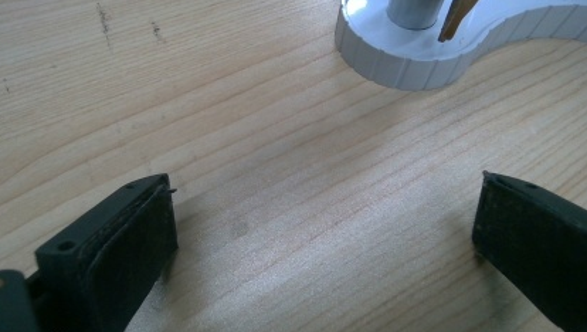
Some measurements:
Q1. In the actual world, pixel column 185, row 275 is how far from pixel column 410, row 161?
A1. Somewhere around 3.2 inches.

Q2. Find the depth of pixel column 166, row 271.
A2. About 3.6 inches.

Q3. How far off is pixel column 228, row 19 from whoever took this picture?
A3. Around 5.6 inches.

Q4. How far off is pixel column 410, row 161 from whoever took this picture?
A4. 4.2 inches or so.

